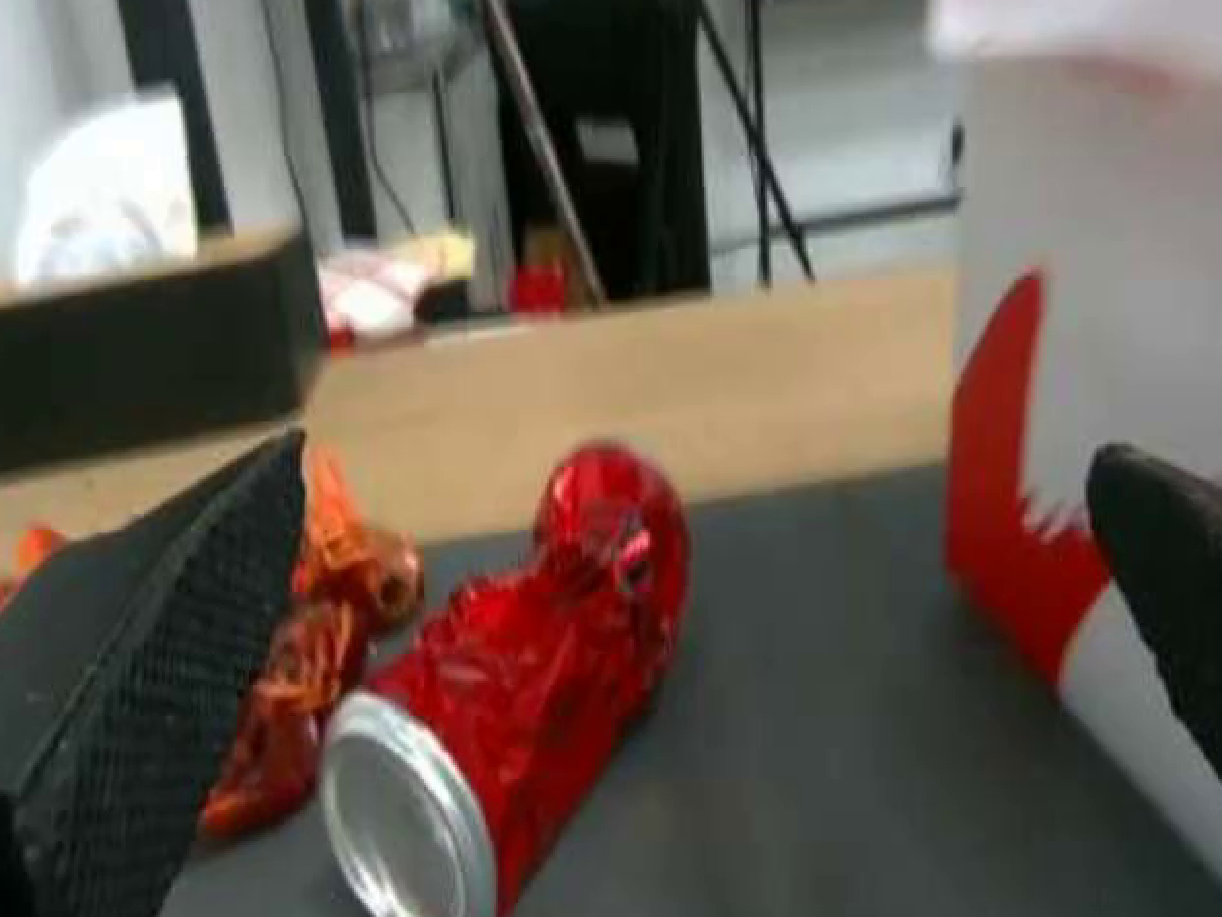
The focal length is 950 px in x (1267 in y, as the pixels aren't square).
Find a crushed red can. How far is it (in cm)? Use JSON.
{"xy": [466, 754], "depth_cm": 23.6}
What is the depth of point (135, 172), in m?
0.553
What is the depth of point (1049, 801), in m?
0.254
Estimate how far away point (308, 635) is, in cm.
32.2
